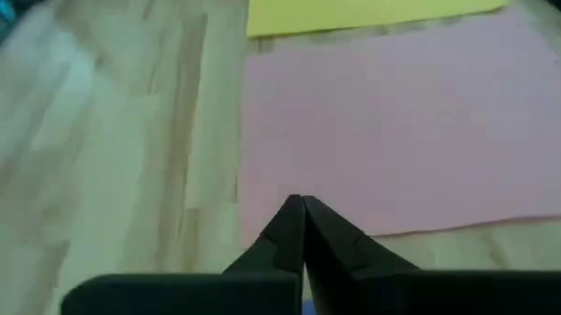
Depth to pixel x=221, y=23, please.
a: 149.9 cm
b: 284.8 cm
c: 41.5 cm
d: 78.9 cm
c
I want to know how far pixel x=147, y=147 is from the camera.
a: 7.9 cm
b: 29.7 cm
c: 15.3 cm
b
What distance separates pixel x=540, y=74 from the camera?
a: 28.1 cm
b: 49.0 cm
a
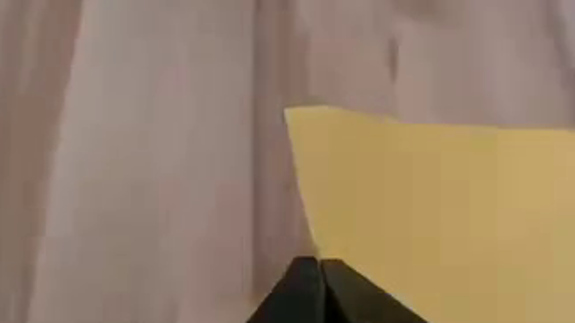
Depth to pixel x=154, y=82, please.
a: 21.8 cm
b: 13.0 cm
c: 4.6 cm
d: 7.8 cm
a
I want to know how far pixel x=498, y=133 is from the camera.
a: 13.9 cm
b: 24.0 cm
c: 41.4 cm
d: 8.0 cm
b
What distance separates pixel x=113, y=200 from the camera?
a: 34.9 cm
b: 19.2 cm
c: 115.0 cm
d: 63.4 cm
b
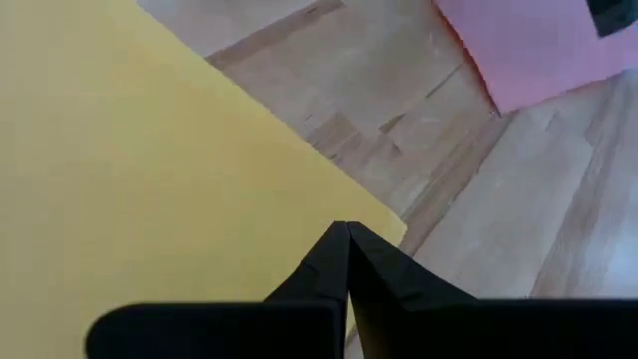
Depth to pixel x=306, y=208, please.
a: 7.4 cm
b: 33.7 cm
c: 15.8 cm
c
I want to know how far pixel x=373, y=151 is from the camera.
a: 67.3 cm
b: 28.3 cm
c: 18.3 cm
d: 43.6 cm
c
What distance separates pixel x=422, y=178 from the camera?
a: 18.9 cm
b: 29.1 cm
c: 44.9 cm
a
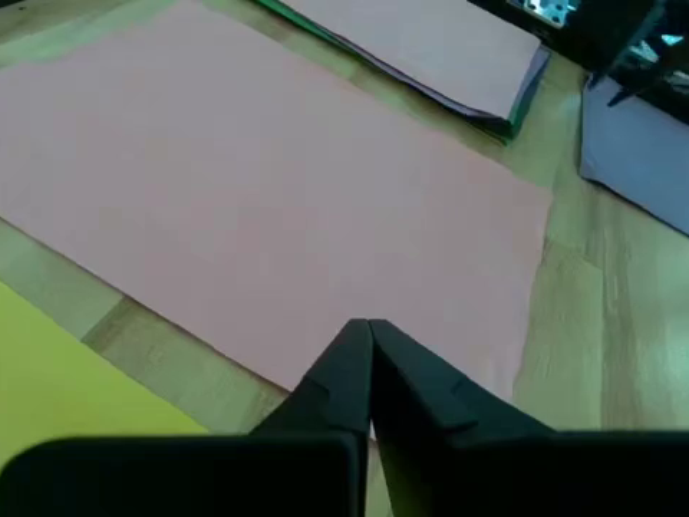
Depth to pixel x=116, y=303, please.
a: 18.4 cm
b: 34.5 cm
a
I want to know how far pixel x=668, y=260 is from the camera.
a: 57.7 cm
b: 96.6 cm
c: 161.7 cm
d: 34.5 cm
d
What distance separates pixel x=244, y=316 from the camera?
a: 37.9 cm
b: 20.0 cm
b
